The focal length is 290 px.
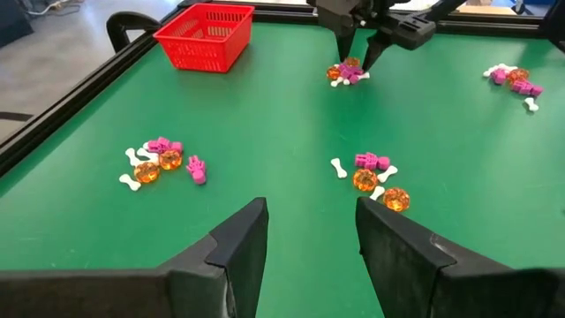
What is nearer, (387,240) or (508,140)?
(387,240)

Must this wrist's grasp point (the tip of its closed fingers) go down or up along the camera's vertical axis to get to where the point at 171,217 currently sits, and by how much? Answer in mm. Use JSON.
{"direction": "down", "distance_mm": 32}

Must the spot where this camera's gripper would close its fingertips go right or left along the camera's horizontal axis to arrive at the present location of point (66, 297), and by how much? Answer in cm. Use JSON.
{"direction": "left", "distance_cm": 3.8}

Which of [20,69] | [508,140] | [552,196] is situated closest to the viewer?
[552,196]

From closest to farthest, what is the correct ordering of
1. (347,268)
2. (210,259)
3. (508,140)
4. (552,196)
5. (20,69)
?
(210,259)
(347,268)
(552,196)
(508,140)
(20,69)

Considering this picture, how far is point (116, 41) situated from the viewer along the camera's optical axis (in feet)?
1.74

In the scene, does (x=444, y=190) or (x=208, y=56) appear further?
(x=208, y=56)

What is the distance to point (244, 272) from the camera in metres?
0.07

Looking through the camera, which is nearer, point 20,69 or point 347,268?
point 347,268

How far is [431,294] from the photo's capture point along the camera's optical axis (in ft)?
0.20

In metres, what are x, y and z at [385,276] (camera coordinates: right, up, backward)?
(0.029, -0.033, -0.082)

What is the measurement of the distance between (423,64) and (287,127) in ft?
0.92

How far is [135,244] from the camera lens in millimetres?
241

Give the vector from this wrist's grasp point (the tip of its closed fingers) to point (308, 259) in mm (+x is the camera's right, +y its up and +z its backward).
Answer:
(9, -60, -122)

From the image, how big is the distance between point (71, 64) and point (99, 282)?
2.53m

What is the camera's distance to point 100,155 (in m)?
0.32

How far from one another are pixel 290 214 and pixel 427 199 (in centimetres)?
13.4

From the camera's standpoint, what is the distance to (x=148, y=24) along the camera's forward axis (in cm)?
50.5

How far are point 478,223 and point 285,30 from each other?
0.49 metres

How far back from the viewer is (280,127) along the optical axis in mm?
354

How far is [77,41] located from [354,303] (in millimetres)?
2858

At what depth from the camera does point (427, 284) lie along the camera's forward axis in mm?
61

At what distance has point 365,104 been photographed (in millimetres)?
390

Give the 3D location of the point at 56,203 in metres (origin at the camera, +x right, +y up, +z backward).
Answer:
(-0.220, -0.040, -0.272)

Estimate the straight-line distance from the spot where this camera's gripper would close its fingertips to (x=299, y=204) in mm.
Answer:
164

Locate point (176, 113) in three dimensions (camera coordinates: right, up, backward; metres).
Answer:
(-0.143, 0.063, -0.375)

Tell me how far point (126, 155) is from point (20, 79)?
2227 mm
